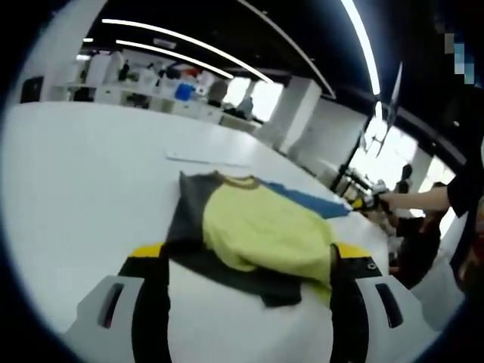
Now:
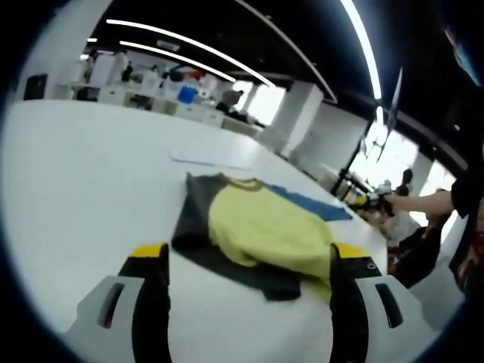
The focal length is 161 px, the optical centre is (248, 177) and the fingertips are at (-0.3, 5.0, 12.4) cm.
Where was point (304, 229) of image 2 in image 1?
[303, 228]
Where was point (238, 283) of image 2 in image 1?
[235, 289]
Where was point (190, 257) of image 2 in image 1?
[184, 263]
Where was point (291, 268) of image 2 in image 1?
[290, 273]
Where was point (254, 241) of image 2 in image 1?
[251, 244]
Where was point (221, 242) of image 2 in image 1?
[216, 246]
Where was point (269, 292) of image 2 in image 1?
[267, 297]
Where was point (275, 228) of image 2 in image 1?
[273, 228]
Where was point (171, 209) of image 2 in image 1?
[165, 210]
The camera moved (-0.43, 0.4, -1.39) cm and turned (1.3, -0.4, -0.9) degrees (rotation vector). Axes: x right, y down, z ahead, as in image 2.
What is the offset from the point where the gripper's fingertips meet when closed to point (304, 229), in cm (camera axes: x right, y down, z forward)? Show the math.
In image 1: (303, 228)
Lens distortion: small
Without the rotation = (303, 228) rotated by (-1.3, 0.4, 0.9) degrees = (304, 233)
Shift in y = 233 - 229 = 4 px, too small to triangulate
Depth by eye ~ 32.1 cm
Right of the camera ~ 12.1 cm
Down from the camera ~ 11.3 cm
Offset = (right, down, depth) - fingertips = (12.1, 11.3, 32.1) - (-0.3, 5.0, 12.4) = (12.4, 6.3, 19.7) cm
If I closed now, would that point be between the fingertips? no
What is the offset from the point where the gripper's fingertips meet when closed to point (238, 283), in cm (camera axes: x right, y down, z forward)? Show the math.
In image 1: (235, 289)
Lens distortion: too large to triangulate
Depth by eye ~ 16.0 cm
Right of the camera ~ -1.2 cm
Down from the camera ~ 12.5 cm
Offset = (right, down, depth) - fingertips = (-1.2, 12.5, 16.0) - (-0.3, 5.0, 12.4) = (-0.9, 7.5, 3.6) cm
If I closed now, would that point be between the fingertips? no
